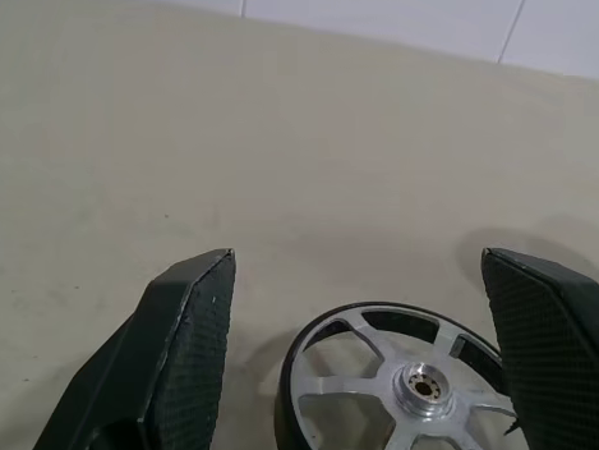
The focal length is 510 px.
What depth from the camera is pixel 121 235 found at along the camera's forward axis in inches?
9.15

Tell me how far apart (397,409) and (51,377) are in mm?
110

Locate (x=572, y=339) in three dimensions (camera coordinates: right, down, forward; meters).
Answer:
(0.038, 0.016, 0.069)

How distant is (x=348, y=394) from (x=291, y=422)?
25 mm

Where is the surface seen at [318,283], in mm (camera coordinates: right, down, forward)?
(9, 26, 228)

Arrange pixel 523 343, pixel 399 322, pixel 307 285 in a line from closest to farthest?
pixel 523 343 < pixel 399 322 < pixel 307 285

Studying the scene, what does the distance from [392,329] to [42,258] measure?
14.3cm

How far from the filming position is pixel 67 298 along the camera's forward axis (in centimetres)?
19.5

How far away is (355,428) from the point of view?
164 millimetres

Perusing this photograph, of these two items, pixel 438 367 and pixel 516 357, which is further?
pixel 438 367

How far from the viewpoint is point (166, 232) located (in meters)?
0.240

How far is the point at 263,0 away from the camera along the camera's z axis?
0.632 meters

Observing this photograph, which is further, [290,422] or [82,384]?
[290,422]

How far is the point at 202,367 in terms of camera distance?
0.258 ft

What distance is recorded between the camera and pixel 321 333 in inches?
6.55

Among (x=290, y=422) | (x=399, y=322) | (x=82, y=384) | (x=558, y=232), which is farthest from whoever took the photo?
(x=558, y=232)

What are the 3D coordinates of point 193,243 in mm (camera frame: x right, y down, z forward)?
(-48, 8, 237)

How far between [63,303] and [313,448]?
0.115m

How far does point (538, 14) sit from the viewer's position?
72.3 cm

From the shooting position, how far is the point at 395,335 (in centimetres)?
18.1

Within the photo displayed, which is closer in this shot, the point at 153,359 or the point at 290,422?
the point at 153,359

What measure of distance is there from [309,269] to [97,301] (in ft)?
0.300

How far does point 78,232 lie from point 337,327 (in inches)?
5.06
